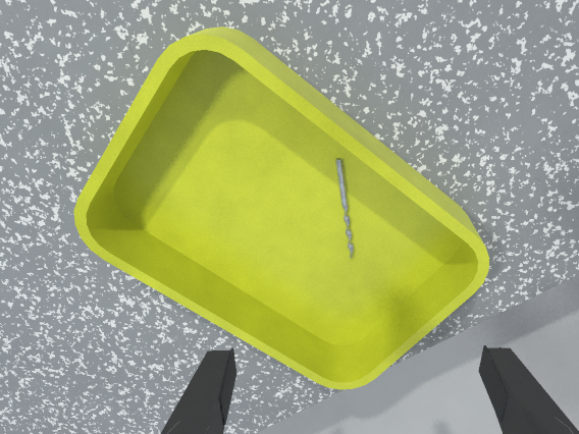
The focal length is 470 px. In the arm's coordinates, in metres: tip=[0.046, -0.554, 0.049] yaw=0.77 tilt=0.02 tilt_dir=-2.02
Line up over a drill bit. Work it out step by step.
Drill bit: pixel (344, 203)
Spot straight below the gripper: (347, 198)
Offset right in the image ≈ -0.001 m
Offset up in the image ≈ -0.001 m
Image right, in the arm's axes = (cos(yaw), sin(yaw)) = (cos(0.77), sin(0.77)) = (0.718, 0.696)
Image up, in the arm's axes = (-sin(yaw), cos(yaw)) = (-0.696, 0.718)
Move = offset right * image right + offset up * image up = -0.001 * (0.718, 0.696) + (-0.001) * (-0.696, 0.718) = (0.000, -0.001) m
Goal = tip + move = (0.046, -0.554) + (0.000, -0.001) = (0.046, -0.555) m
Length of the move = sqrt(0.000^2 + (-0.001)^2) = 0.001 m
Lined up before the move (within 0.02 m)? 0.001 < 0.02, so yes
